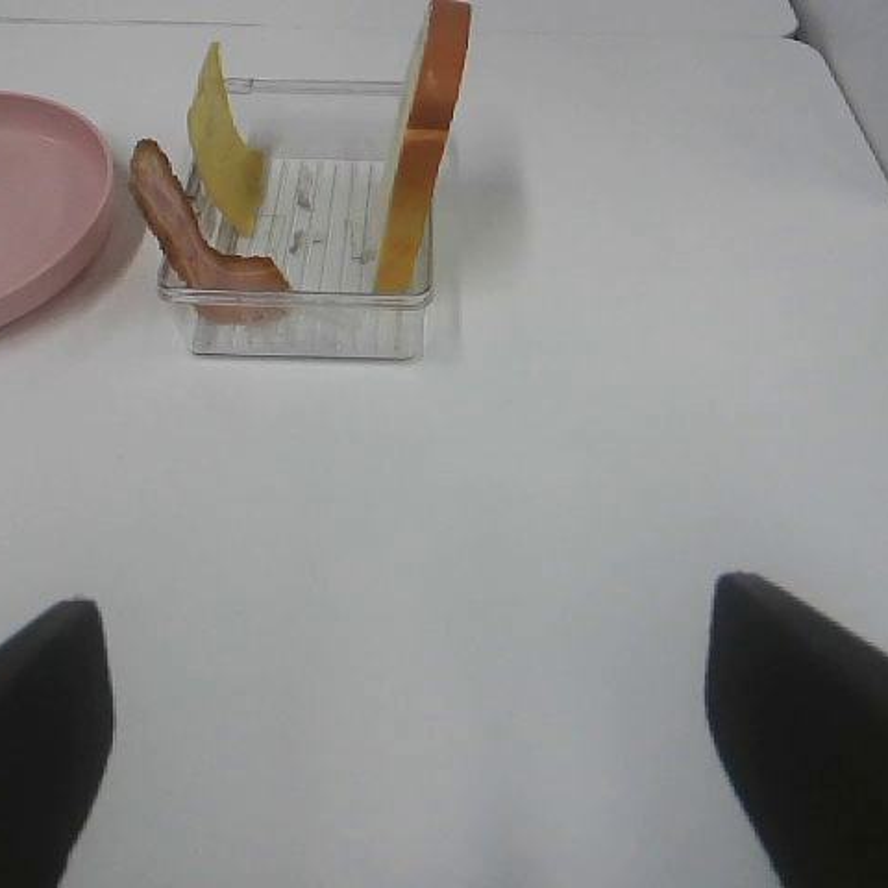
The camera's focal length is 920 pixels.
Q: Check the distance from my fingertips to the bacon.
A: roughly 36.5 cm
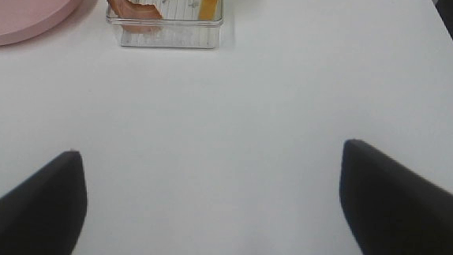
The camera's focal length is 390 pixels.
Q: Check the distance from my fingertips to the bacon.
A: roughly 36.5 cm
